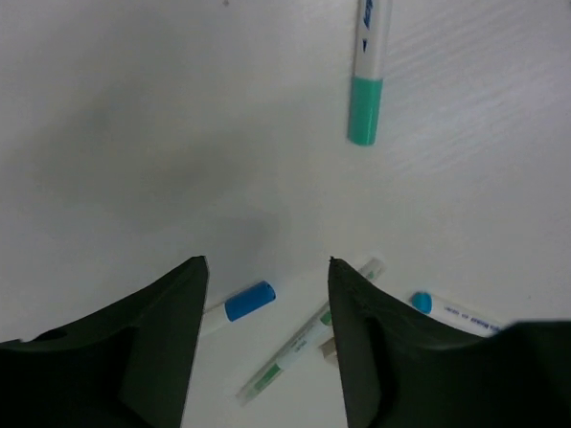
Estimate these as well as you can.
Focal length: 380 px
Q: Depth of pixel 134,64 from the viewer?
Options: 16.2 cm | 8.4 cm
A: 16.2 cm
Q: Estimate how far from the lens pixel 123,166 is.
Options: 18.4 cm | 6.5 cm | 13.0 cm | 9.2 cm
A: 18.4 cm
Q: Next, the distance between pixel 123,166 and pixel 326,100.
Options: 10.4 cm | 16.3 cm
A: 10.4 cm
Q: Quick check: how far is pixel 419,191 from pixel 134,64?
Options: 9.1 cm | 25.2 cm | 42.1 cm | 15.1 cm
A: 15.1 cm
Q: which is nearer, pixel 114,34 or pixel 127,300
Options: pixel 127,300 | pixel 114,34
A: pixel 127,300
